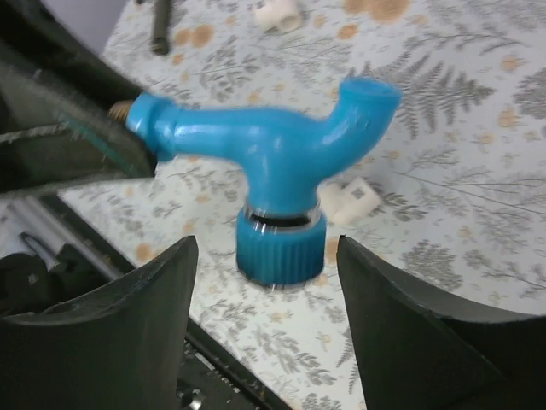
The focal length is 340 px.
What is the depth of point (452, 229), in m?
0.334
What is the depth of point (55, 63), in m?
0.132
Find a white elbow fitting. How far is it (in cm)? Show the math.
Pixel: (281, 14)
Edges: (254, 16), (300, 16)
Span in the image = 300 - 254 = 46 px
True span ≈ 6.1 cm
Depth = focal length × true span / span in the image = 340 × 6.1 / 46 = 45.1 cm
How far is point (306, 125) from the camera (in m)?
0.114
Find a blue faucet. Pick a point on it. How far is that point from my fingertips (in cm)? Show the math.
Where the fingertips would meet: pixel (266, 245), depth ≈ 14.9 cm
Blue faucet: pixel (287, 151), depth ≈ 11.3 cm
Forward = object depth - fingertip depth = 11.3 - 14.9 = -3.6 cm
Right of the fingertips ≈ 0.7 cm
Down from the fingertips ≈ -3.6 cm
Total distance = √(forward² + right² + down²) = √((-3.6)² + 0.7² + (-3.6)²) = 5.1 cm
